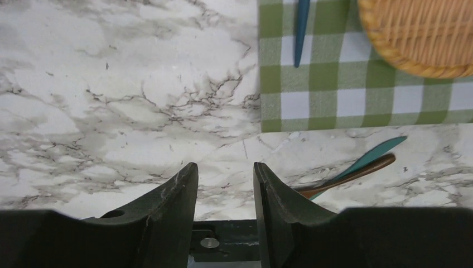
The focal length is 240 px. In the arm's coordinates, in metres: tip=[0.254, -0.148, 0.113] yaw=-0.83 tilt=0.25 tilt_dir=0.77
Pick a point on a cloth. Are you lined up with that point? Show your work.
Cloth: at (345, 91)
Where the gripper would land: (230, 95)
Gap right in the picture: about 0.103 m
Gap up in the picture: about 0.010 m
Picture right, in the arm's axes = (cos(yaw), sin(yaw)) = (cos(-0.83), sin(-0.83)) = (0.675, -0.738)
Picture up, in the arm's axes = (-sin(yaw), cos(yaw)) = (0.738, 0.675)
Move = gap right * picture right + gap up * picture up = 0.103 * (0.675, -0.738) + 0.010 * (0.738, 0.675) = (0.077, -0.069) m
Goal = tip + move = (0.254, -0.148) + (0.077, -0.069) = (0.331, -0.217) m
Length of the move = sqrt(0.077^2 + (-0.069)^2) = 0.103 m
Lined up (within 0.02 m)? 0.103 >= 0.02, so no
